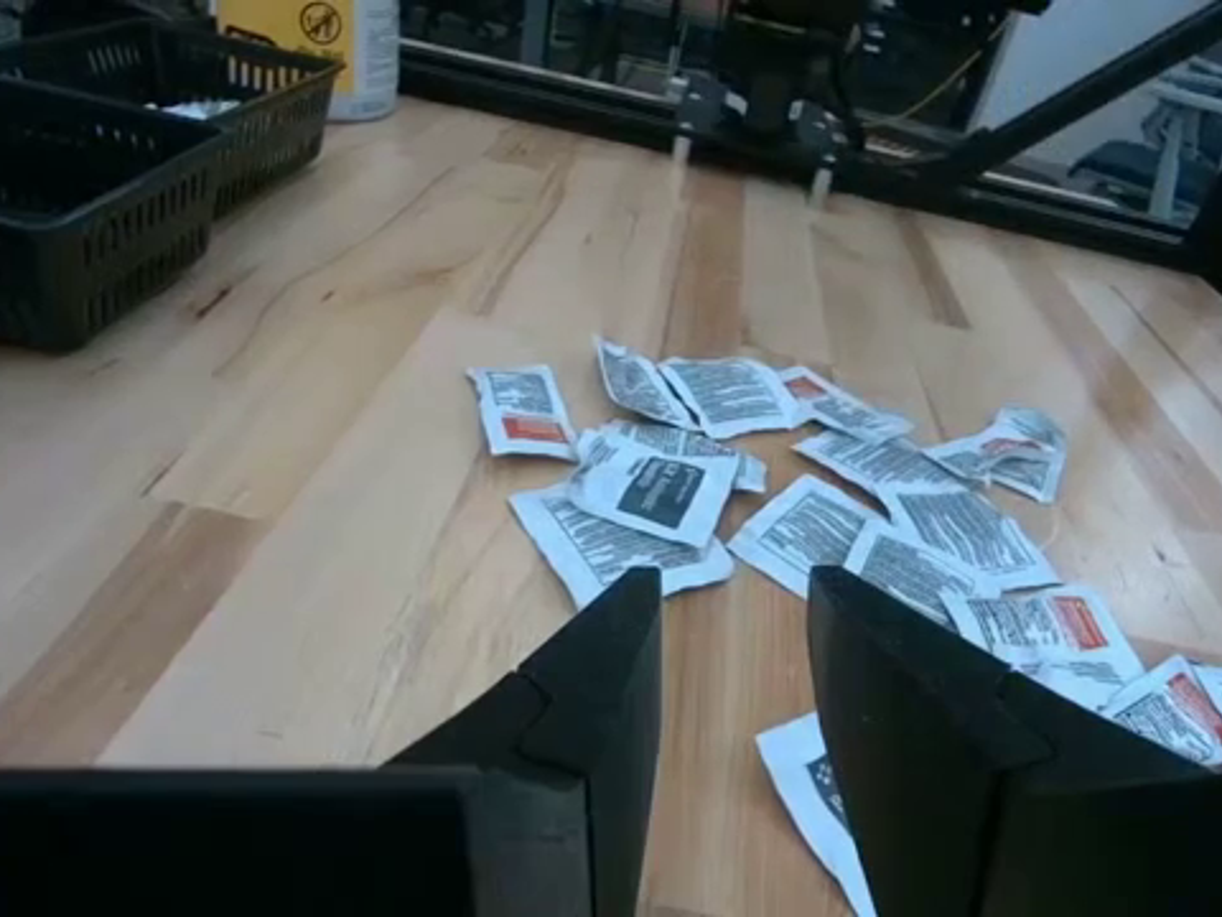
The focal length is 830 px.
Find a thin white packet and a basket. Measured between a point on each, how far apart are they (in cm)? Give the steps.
Thin white packet: pixel (831, 406), depth: about 34.8 cm
Basket: pixel (39, 227), depth: about 23.7 cm
Offset across the image: about 25.6 cm
Depth offset = 34.8 - 23.7 = 11.1 cm
Total distance = sqrt(offset across the image^2 + depth offset^2) = sqrt(25.6^2 + 11.1^2) = 27.9 cm
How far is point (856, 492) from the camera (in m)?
0.301
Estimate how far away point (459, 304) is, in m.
0.362
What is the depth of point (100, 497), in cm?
22.7
